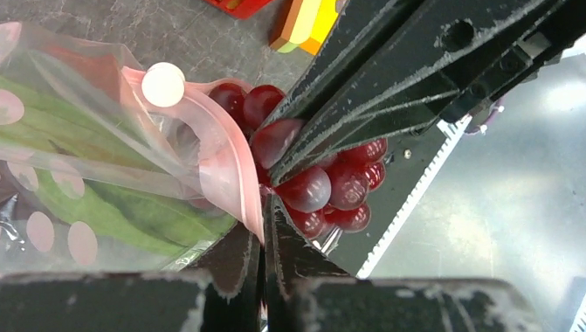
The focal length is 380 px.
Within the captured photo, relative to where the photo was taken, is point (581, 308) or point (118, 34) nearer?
point (118, 34)

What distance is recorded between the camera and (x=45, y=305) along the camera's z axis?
31 mm

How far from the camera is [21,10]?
299 mm

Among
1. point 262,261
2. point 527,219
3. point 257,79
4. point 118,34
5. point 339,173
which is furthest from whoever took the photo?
point 527,219

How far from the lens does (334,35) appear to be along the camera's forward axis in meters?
0.12

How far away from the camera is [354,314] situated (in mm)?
32

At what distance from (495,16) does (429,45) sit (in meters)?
0.02

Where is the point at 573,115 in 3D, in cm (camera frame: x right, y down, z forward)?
(43.9, -7.9, 61.4)

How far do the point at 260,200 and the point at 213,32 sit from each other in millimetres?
290

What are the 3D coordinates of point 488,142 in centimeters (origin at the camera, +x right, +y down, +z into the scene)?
(26.6, -3.2, 53.0)

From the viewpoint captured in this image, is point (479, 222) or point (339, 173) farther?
point (479, 222)

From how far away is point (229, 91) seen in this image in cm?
16.3

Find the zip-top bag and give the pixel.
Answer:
(24, 162)

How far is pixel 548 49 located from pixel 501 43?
2.0 centimetres

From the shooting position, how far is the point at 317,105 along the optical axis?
0.13 m

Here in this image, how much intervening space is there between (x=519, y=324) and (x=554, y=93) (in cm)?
69.0

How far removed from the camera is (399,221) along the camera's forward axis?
45.8 cm

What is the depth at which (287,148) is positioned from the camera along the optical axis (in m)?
0.14

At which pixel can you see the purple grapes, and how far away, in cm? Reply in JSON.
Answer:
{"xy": [330, 183], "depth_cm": 16.6}
